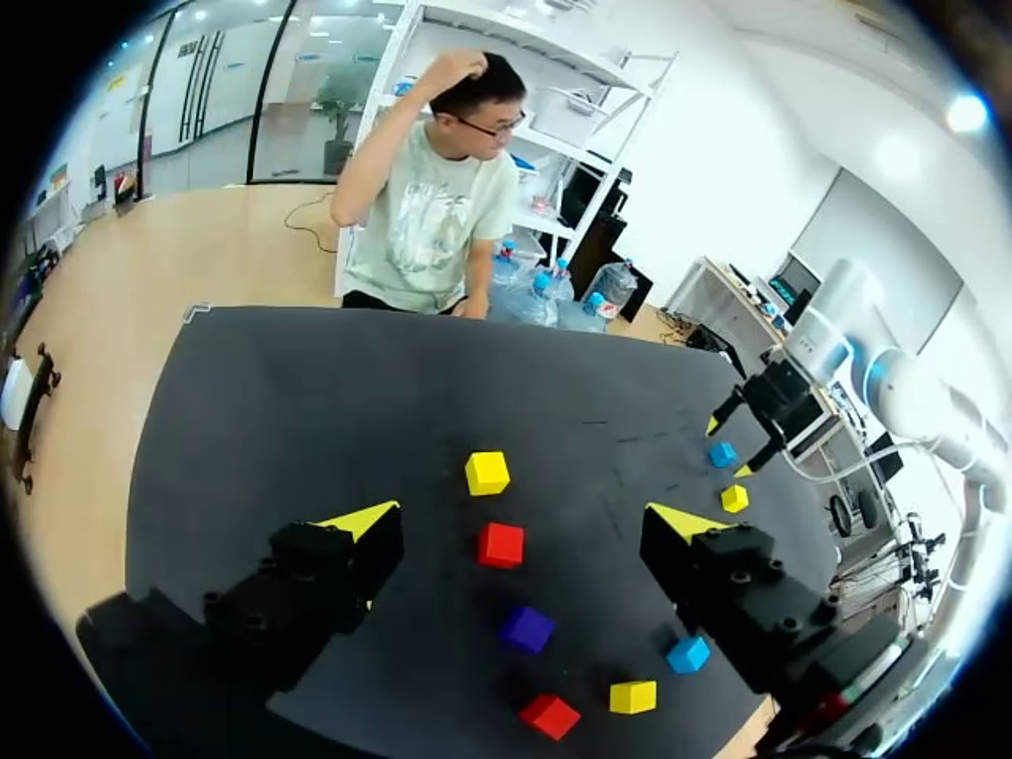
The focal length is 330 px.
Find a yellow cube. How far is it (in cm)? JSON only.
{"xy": [486, 470], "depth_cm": 28.5}
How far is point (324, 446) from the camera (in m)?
0.261
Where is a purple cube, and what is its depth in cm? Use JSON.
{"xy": [528, 628], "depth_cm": 20.2}
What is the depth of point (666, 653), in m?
0.238
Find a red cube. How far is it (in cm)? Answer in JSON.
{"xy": [500, 544], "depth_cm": 24.5}
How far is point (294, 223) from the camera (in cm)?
178.7
